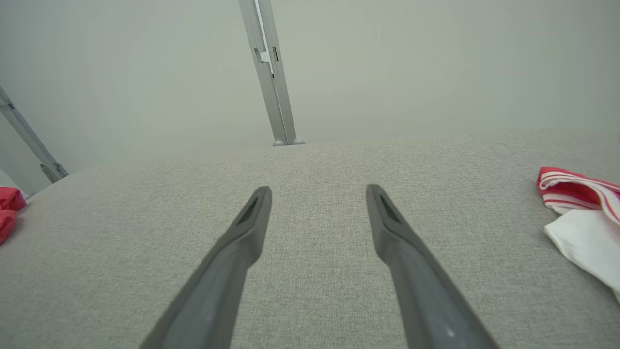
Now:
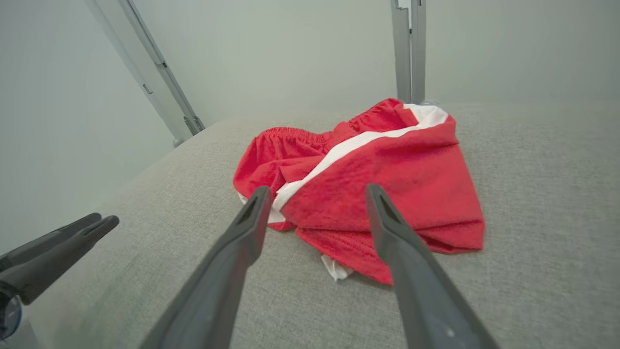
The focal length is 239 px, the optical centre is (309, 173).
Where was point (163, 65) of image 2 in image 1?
[10, 106]
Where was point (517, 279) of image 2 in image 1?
[297, 290]
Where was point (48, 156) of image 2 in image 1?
out of view
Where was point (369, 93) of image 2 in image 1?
[249, 131]
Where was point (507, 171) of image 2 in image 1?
[312, 201]
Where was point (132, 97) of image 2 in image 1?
out of view
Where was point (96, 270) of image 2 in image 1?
out of view
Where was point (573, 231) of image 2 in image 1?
[341, 243]
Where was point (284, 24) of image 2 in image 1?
[153, 68]
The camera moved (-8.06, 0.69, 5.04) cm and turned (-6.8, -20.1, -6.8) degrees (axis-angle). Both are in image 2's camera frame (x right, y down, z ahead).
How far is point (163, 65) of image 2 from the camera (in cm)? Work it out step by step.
Match in image 1: (10, 106)
Lens distortion: too large to triangulate
Depth ≈ 103.1 cm
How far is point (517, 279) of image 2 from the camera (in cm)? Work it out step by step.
Match in image 1: (297, 290)
Lens distortion: too large to triangulate
Depth ≈ 14.3 cm
